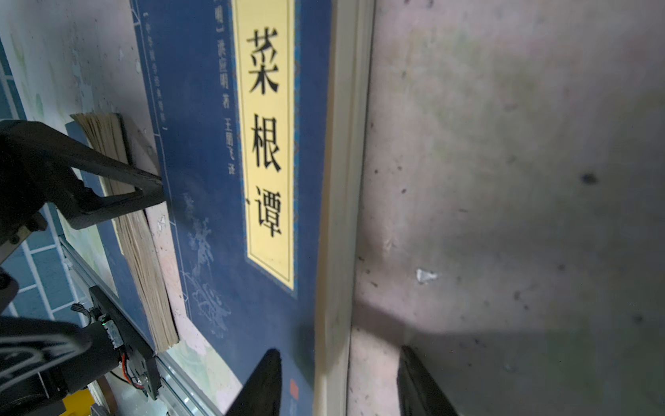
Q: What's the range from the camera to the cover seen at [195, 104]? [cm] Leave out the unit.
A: 12.0
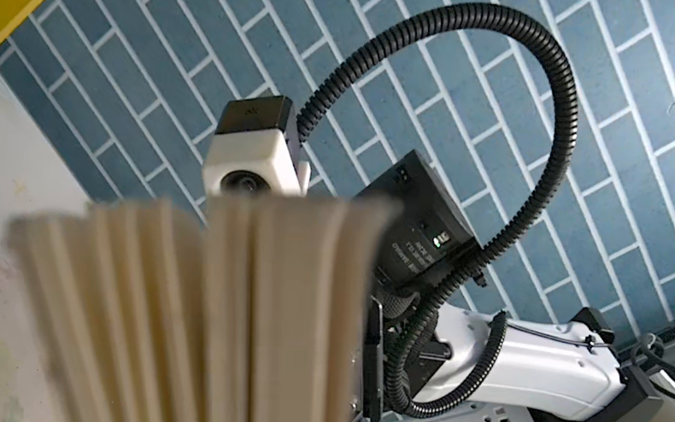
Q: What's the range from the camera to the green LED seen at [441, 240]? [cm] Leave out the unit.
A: 31.0
